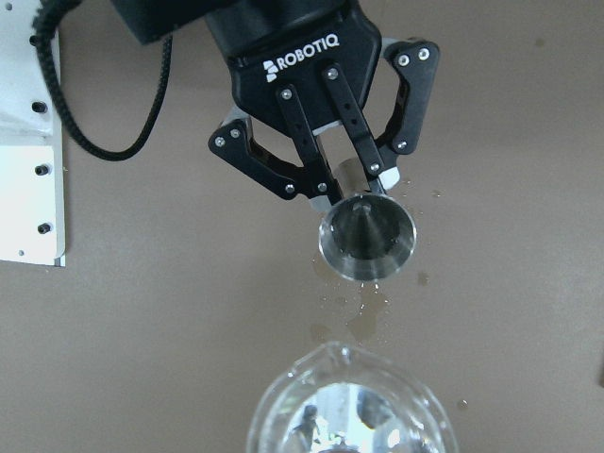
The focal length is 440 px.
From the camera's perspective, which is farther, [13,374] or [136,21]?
[13,374]

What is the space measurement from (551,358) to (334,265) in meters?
0.340

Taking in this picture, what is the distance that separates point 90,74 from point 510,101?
1.299ft

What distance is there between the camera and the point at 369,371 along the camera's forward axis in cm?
45.9

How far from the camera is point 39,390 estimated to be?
0.501 meters

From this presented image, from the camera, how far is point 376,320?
0.448 metres

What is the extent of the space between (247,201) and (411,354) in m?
0.231

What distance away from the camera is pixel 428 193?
1.369ft

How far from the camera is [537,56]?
1.260 feet

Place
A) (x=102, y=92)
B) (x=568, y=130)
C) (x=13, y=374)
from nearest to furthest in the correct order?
1. (x=568, y=130)
2. (x=102, y=92)
3. (x=13, y=374)

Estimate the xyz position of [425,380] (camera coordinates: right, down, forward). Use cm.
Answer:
(12.8, 16.3, 45.6)

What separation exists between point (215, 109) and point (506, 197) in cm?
28.8

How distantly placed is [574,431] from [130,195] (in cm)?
52.0

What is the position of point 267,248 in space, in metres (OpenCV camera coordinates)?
(-0.036, 0.024, 0.443)

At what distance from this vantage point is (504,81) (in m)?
0.391

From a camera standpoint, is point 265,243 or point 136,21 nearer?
point 136,21

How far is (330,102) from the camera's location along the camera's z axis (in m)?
0.227

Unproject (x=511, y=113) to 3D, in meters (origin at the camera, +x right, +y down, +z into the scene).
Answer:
(0.190, -0.101, 0.396)

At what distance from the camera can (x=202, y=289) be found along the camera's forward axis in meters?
0.458

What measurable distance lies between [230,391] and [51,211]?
0.265 m

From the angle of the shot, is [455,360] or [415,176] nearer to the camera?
[415,176]

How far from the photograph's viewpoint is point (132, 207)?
0.446 meters

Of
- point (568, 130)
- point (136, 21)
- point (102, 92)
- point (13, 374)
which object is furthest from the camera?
point (13, 374)
